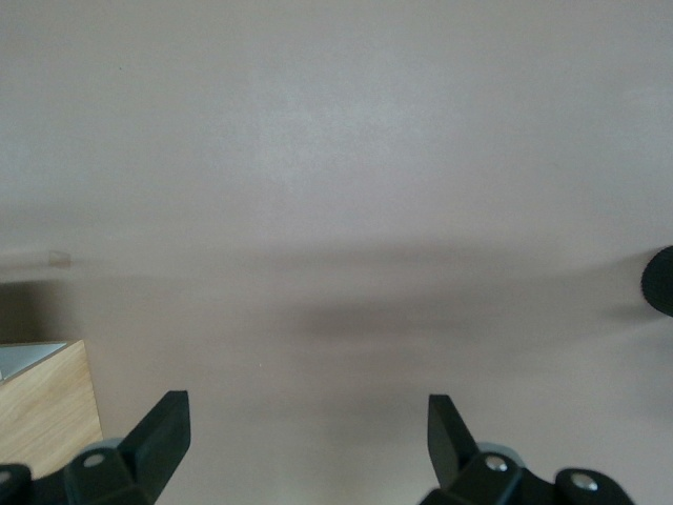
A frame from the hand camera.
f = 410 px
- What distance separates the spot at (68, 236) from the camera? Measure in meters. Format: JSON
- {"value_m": 0.536}
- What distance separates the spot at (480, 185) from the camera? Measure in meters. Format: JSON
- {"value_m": 0.511}
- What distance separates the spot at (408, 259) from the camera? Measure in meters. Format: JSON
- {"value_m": 0.530}
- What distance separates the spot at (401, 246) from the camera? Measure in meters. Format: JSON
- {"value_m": 0.527}
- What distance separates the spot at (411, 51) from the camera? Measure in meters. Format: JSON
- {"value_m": 0.483}
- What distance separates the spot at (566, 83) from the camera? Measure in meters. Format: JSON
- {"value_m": 0.486}
